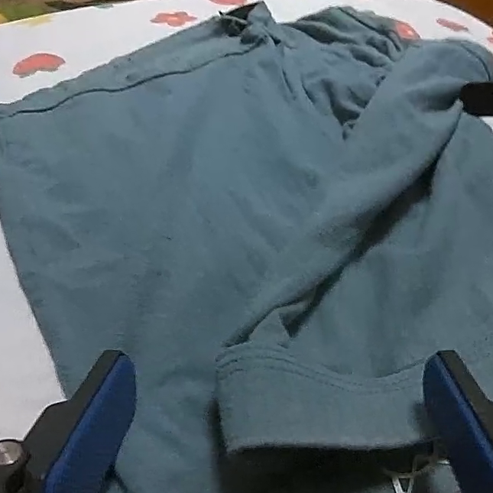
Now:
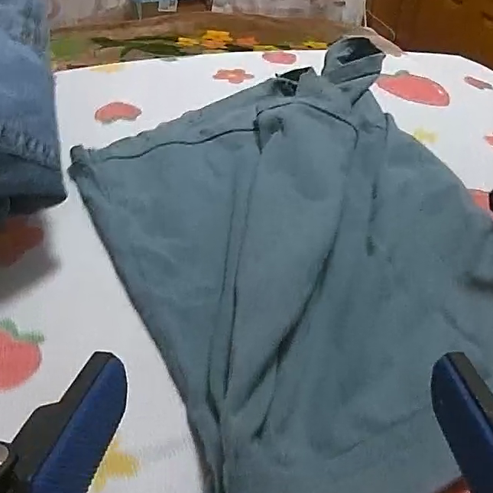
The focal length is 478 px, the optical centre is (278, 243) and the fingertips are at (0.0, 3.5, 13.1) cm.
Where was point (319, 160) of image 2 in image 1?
[262, 101]
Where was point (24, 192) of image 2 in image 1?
out of view
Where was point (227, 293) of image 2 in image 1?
[131, 267]
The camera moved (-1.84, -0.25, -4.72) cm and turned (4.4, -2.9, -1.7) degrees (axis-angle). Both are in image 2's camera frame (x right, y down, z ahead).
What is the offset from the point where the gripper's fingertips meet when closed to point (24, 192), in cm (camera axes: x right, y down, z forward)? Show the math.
In image 1: out of view, so can't triangulate
Depth ≈ 17.9 cm
Right of the camera ≈ -10.6 cm
Down from the camera ≈ -2.1 cm
From the fingertips = (right, down, depth) - fingertips = (-10.6, -2.1, 17.9) - (0.0, 3.5, 13.1) = (-10.6, -5.6, 4.8) cm
Between the fingers? no
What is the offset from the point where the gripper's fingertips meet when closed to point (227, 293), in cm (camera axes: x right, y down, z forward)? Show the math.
In image 1: (131, 267)
Lens distortion: small
Corrected for the turn = (131, 267) rotated by (-4.4, 2.9, 1.7) degrees = (155, 299)
Disparity in x = 155 - 227 = -72 px
Pixels from centre = 155 - 278 = -123 px
Depth = (focal length * move right - pixels from centre * move ahead) / disparity = (478 * (-1.84) - (-123) * (-4.72)) / (-72) = (-879.52 - 580.56) / (-72) = -1460.08 / (-72) = 20.3 cm
Right of the camera = (x - centre x) * depth / focal length = (227 - 278) * 20.3 / 478 = -2.2 cm
Down from the camera = (y - centre y) * depth / focal length = (293 - 243) * 20.3 / 478 = 2.1 cm
From the fingertips = (right, down, depth) - fingertips = (-2.2, 2.1, 20.3) - (0.0, 3.5, 13.1) = (-2.2, -1.4, 7.2) cm
Between the fingers? no
